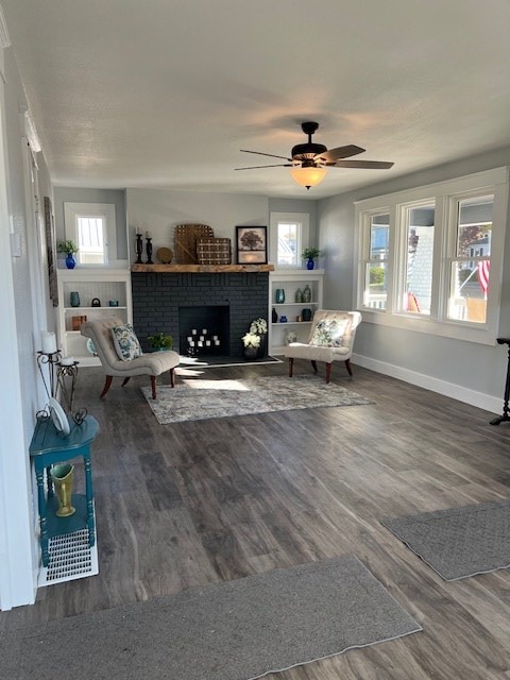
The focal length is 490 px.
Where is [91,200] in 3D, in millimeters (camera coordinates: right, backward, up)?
(-2271, -6871, 1946)

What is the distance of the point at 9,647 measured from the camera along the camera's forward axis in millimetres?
1788

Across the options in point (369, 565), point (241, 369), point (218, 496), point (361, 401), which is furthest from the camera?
point (241, 369)

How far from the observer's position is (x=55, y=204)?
6.72 metres

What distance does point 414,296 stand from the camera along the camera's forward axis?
19.5 ft

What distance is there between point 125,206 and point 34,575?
5599mm

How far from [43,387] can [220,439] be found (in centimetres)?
142

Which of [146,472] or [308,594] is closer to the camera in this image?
[308,594]

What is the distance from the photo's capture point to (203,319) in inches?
297

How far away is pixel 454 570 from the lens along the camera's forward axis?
7.35 ft

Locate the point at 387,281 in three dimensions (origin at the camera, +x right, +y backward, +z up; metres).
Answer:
(1.70, -6.34, 0.76)

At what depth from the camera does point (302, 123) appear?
3627 millimetres

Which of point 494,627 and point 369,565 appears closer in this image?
point 494,627

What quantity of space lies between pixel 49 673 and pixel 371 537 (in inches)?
60.9

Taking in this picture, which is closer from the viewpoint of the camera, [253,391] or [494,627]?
[494,627]

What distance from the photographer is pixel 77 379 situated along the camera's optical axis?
6.08 meters

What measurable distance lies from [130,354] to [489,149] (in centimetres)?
407

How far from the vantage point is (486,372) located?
481cm

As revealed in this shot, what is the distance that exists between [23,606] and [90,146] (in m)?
3.67

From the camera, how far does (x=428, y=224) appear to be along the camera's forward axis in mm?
5684

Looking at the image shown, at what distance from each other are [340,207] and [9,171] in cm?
589

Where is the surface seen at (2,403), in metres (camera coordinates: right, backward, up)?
(-0.97, -1.90, -0.24)

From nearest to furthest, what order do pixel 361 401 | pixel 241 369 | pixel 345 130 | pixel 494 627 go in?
pixel 494 627 < pixel 345 130 < pixel 361 401 < pixel 241 369
